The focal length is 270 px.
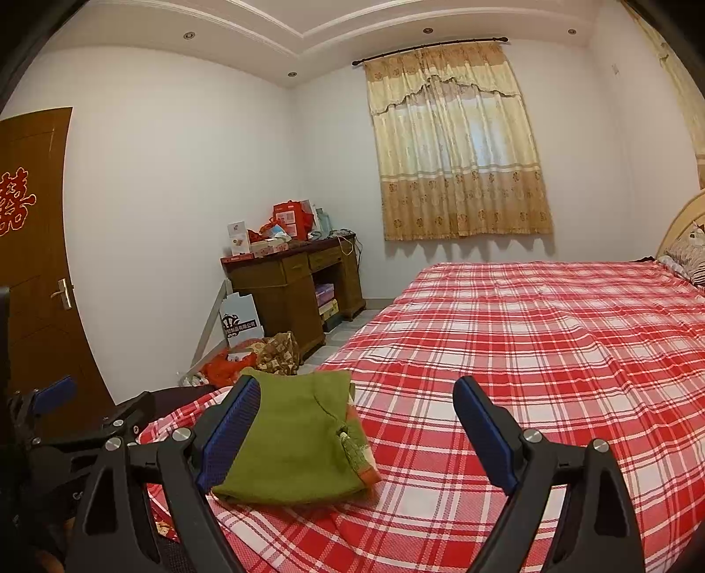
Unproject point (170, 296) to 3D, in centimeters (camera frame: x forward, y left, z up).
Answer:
(128.3, 105.1, 4.4)

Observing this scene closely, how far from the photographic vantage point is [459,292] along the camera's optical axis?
882mm

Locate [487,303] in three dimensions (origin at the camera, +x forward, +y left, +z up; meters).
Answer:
(0.738, -0.397, 0.003)

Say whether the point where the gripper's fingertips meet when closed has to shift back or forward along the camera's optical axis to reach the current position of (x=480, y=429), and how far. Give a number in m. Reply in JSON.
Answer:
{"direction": "back", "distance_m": 0.041}

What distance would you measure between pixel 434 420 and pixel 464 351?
20.5 centimetres

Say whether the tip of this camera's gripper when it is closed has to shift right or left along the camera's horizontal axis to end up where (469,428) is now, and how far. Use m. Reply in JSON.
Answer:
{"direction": "right", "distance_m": 0.047}

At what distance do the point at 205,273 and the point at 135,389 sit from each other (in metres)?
0.841

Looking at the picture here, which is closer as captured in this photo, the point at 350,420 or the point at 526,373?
the point at 350,420

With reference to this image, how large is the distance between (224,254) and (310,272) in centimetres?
60.8

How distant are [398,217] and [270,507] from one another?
2.128 m

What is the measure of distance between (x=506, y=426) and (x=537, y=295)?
83.9cm

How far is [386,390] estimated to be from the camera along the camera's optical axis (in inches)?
16.08

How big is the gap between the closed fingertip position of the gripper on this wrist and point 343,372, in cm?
28.7

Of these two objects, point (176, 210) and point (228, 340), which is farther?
point (228, 340)

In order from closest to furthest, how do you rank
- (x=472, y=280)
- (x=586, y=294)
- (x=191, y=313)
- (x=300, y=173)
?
(x=586, y=294)
(x=472, y=280)
(x=191, y=313)
(x=300, y=173)

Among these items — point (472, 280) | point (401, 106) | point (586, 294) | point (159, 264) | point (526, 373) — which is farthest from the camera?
point (401, 106)

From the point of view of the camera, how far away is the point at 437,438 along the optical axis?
293mm

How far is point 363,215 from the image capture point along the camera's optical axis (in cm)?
224.2

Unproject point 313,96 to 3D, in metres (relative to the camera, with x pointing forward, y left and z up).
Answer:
(2.039, 0.401, 2.033)

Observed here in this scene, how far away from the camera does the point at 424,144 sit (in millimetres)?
1803

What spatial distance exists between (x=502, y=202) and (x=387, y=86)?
136.0cm

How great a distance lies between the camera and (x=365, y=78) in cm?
179.3

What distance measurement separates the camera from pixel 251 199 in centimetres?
182.9

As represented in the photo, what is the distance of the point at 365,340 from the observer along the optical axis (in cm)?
62.8

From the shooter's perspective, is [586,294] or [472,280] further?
[472,280]

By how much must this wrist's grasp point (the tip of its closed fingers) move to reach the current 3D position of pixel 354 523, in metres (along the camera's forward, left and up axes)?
(0.071, 0.001, -0.179)

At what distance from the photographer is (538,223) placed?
1.615 m
